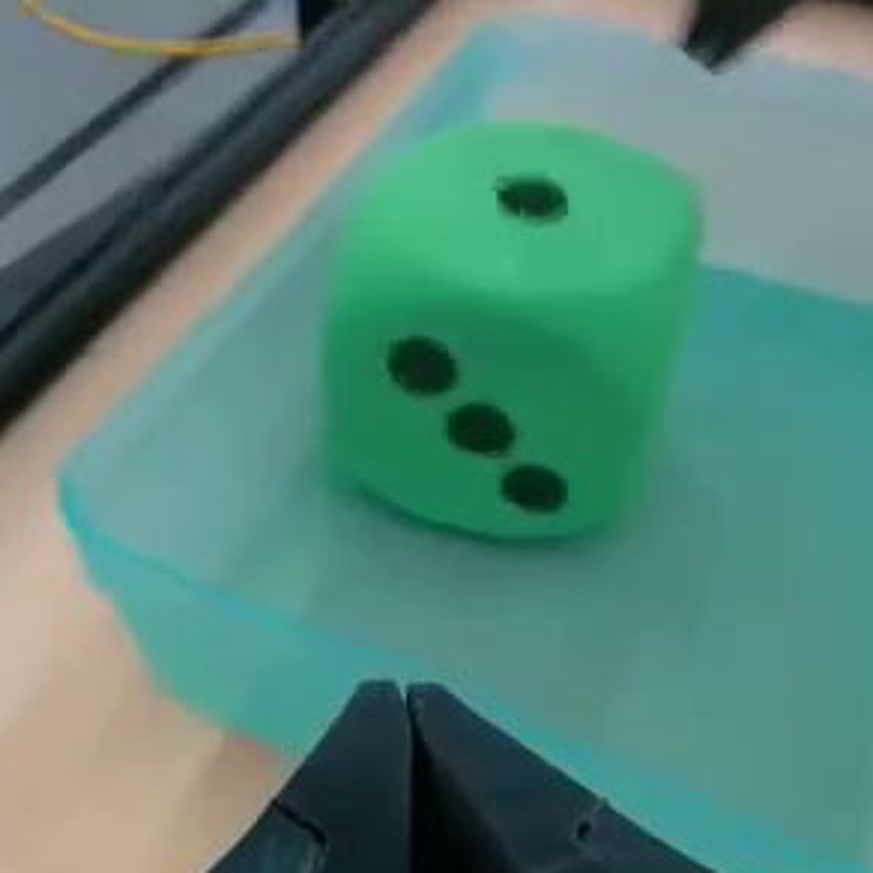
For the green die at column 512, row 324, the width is 79 millimetres.
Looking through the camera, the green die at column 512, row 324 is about 204 millimetres away.
